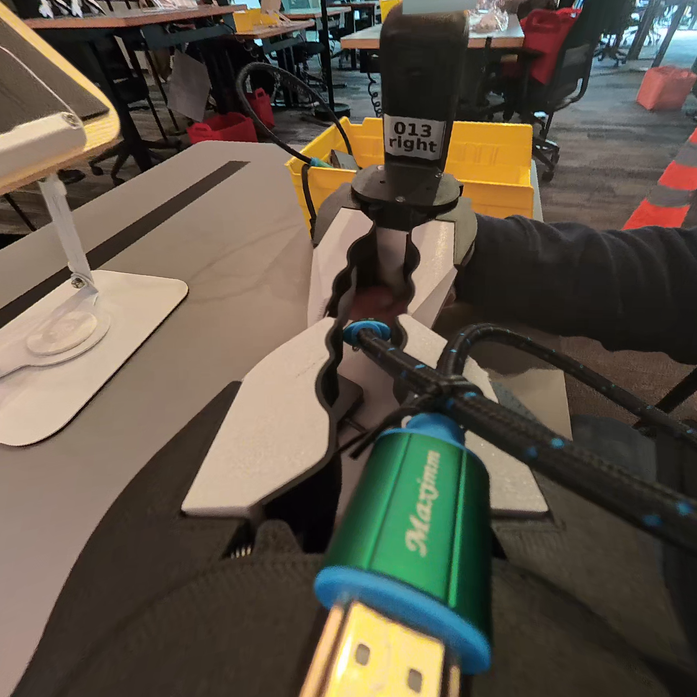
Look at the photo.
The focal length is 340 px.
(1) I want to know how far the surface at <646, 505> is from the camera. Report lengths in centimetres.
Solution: 4.2 cm
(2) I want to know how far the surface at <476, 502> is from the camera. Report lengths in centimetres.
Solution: 5.0 cm
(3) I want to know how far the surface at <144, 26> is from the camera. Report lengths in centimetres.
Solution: 184.7 cm
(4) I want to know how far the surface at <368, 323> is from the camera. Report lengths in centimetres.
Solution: 12.7 cm
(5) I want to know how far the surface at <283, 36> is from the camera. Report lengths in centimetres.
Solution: 317.3 cm
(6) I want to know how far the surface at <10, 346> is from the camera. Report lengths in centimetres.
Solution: 36.5 cm
